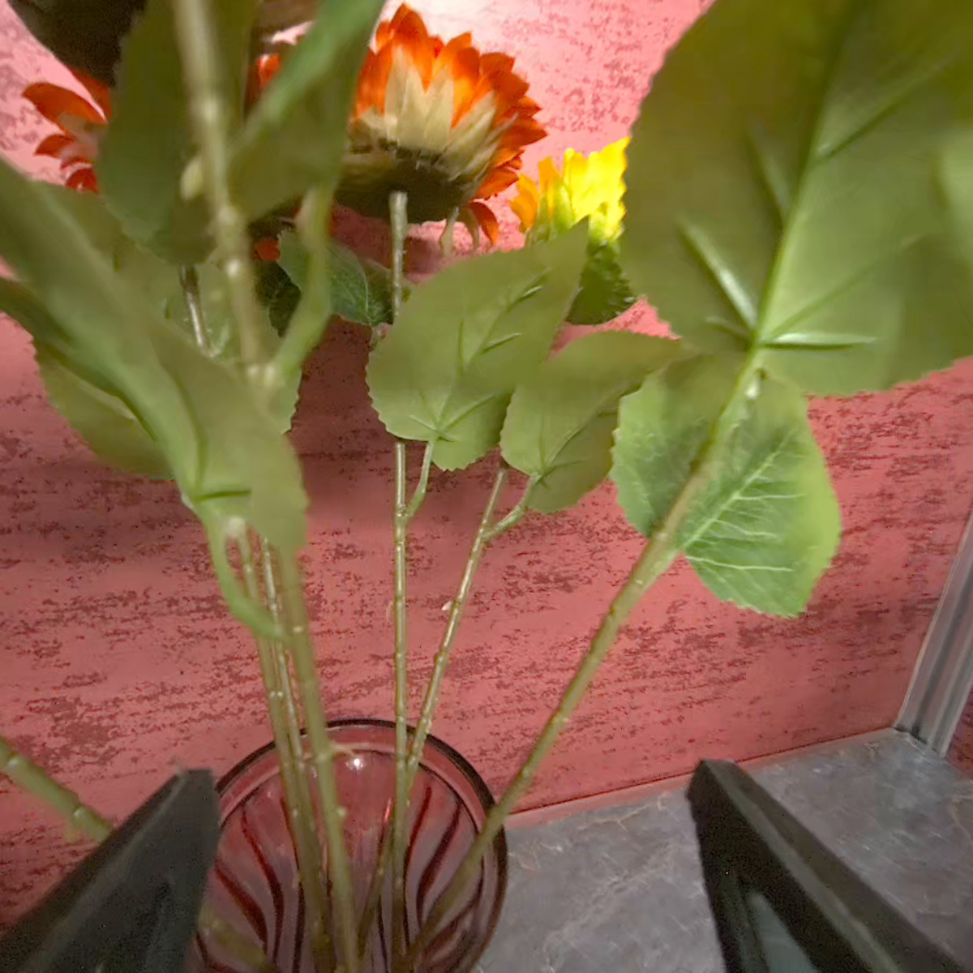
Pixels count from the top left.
**How much do I need to move up or down, in my own frame, to center the gripper on the leaf at (479, 319)? Give it in mm. Format: JSON Count down as positive.**
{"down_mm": -51}

**What is the depth gap between the gripper fingertips and the leaf at (479, 319), along the approach direction only? Give it in mm. Format: JSON**
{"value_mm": 127}

**Is the leaf at (479, 319) left or right of the gripper, and by how much? Give it in mm. Format: JSON Use signs: + is left.**
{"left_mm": -9}

